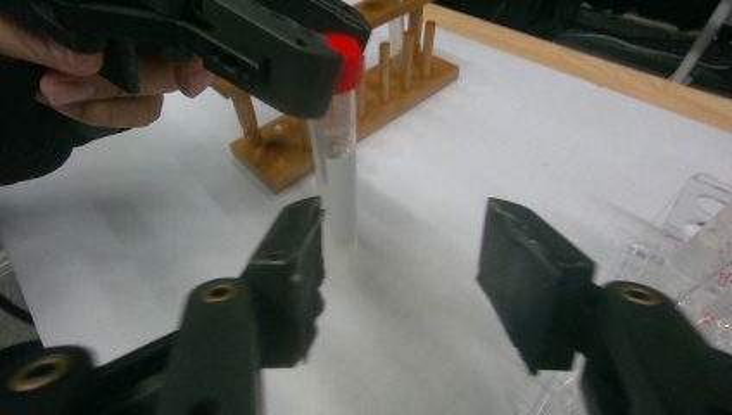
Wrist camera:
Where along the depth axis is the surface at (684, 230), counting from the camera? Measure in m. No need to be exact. ~0.20m.
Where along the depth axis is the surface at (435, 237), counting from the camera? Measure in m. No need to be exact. ~0.27m.
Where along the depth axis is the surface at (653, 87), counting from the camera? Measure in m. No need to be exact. ~0.42m.
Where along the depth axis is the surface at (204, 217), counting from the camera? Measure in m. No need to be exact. ~0.29m.
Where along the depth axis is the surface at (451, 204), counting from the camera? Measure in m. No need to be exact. ~0.29m.
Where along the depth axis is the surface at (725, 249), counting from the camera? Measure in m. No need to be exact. ~0.15m.
